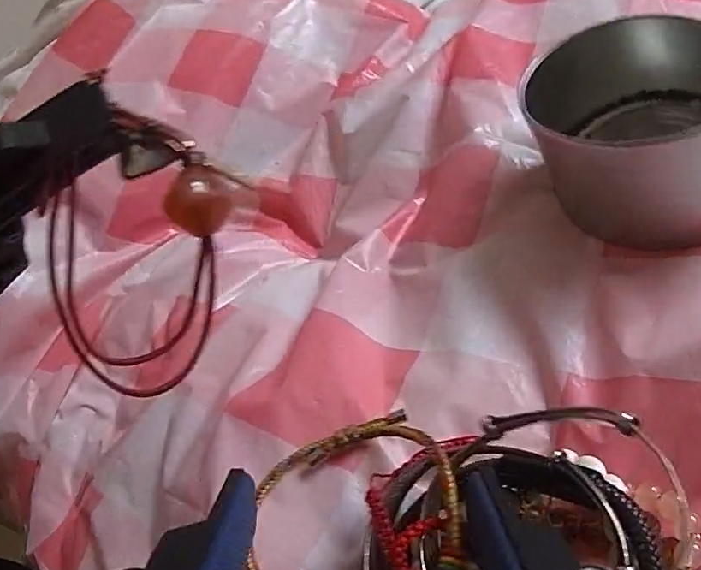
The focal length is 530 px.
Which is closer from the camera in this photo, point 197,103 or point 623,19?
point 623,19

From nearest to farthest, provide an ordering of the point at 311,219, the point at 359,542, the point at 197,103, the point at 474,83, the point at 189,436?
the point at 359,542 < the point at 189,436 < the point at 474,83 < the point at 311,219 < the point at 197,103

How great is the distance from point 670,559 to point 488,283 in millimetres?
126

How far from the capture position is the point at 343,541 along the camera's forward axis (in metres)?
0.145

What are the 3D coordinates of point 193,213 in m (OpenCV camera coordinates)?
(-0.038, -0.018, 0.125)

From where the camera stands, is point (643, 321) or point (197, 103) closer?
point (643, 321)

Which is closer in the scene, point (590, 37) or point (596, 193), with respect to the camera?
point (596, 193)

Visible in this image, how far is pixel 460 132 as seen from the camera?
262 millimetres

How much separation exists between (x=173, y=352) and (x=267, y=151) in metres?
0.163

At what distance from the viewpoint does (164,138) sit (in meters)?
0.133

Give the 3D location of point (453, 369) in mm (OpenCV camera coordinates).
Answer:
(36, 29, 179)

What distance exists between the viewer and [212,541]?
86 mm

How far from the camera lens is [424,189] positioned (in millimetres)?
258

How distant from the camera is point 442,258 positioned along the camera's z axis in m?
0.223

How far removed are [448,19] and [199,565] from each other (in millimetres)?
388

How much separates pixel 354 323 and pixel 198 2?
311 millimetres

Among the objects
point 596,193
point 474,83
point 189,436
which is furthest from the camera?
point 474,83

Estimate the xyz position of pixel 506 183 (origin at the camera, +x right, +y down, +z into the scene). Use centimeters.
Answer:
(7.1, -4.8, 23.3)

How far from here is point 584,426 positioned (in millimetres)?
144

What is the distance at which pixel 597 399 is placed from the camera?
0.481 feet

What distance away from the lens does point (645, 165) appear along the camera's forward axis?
14.9cm

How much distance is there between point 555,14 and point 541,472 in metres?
0.296

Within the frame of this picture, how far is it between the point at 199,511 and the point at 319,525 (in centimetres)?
4.8
